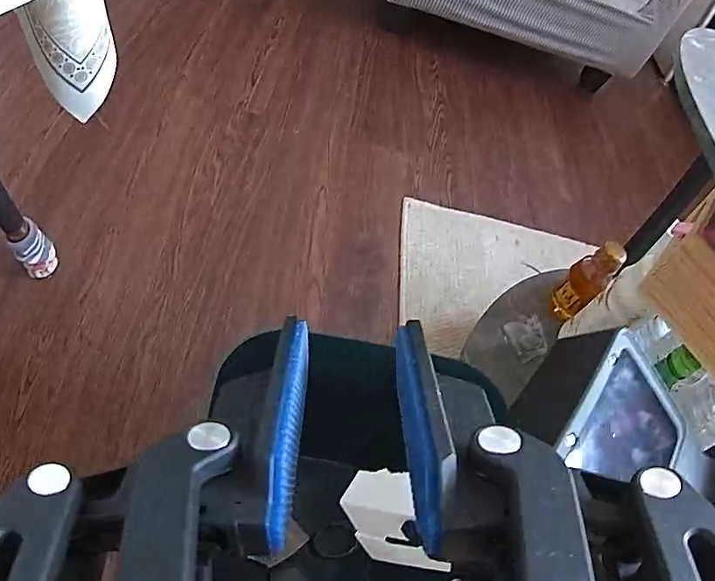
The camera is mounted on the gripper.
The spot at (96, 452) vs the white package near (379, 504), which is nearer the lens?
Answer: Going with the white package near (379, 504).
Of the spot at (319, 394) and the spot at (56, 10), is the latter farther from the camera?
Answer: No
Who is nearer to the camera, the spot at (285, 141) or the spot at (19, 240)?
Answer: It looks like the spot at (19, 240) is nearer.
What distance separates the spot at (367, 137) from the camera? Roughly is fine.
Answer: Looks like 933 mm.
